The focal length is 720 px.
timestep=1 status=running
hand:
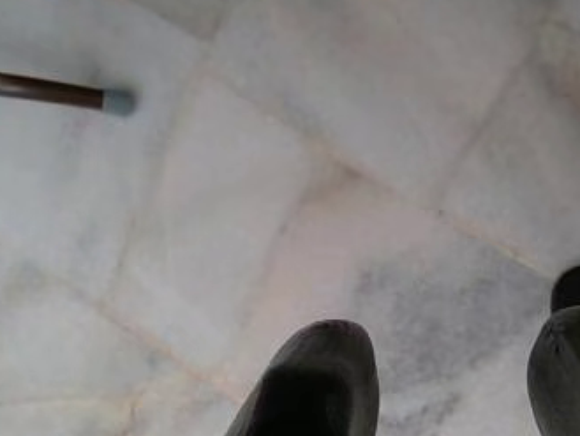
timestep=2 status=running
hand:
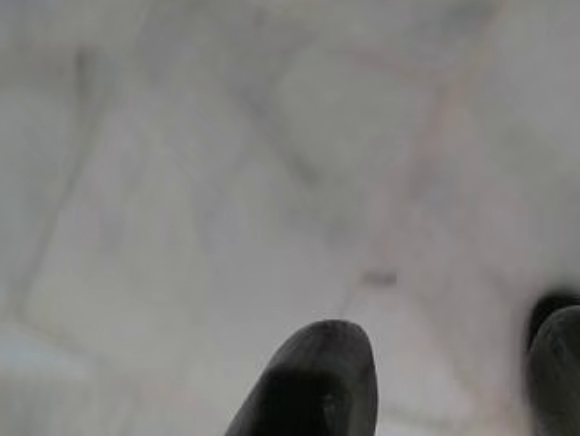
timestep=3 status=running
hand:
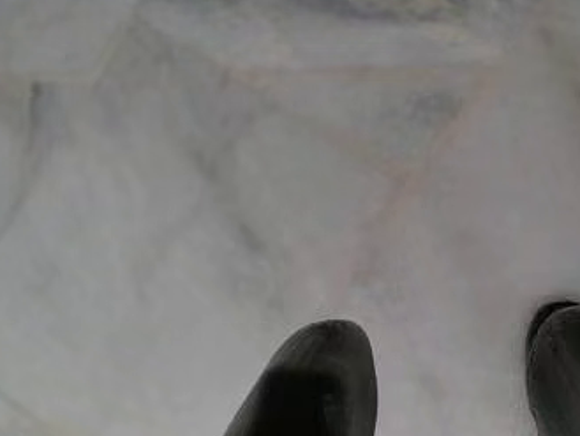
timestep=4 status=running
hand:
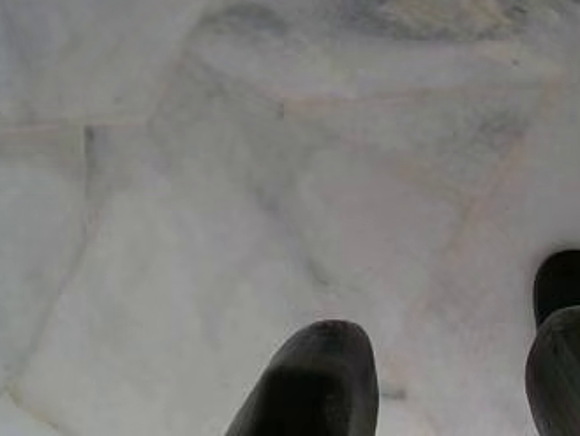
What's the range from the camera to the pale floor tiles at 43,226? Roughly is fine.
It's 77cm away.
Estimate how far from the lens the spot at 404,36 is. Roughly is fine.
67cm or so.
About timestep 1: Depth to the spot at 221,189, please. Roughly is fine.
Around 73cm.
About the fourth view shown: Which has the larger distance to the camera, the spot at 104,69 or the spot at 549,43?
The spot at 104,69 is further.
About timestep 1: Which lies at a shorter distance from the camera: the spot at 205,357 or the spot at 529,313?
The spot at 529,313 is the nearer one.
